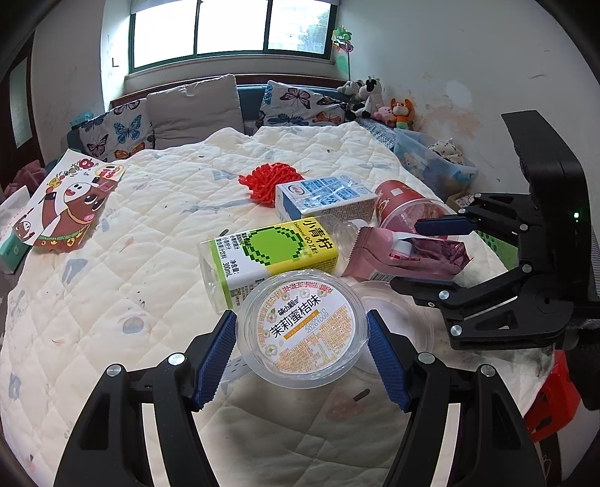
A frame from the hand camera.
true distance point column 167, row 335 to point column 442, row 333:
25.2 centimetres
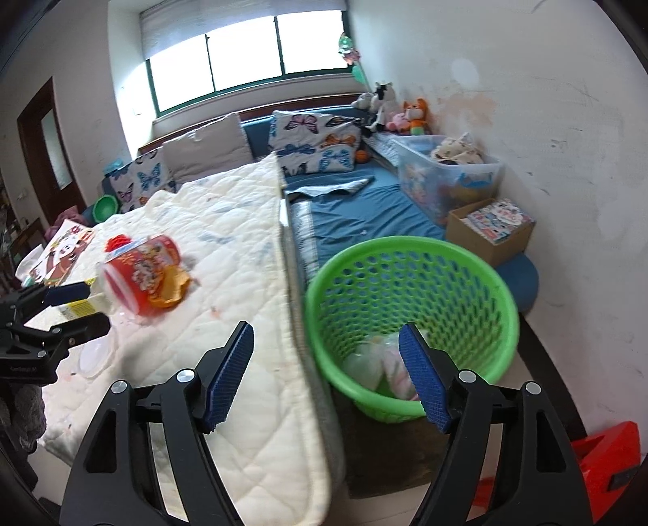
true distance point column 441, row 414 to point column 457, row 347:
37.5 centimetres
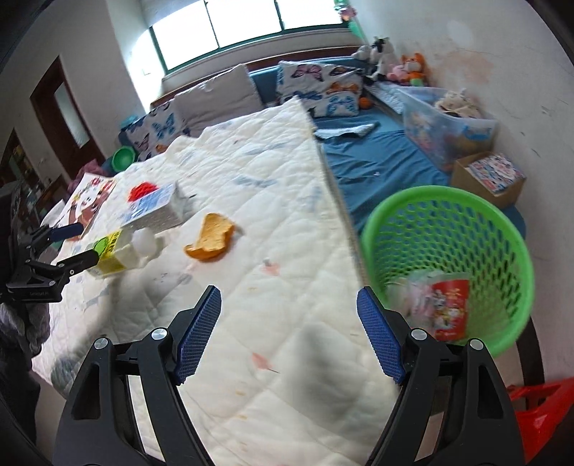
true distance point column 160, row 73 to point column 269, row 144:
239.4 centimetres
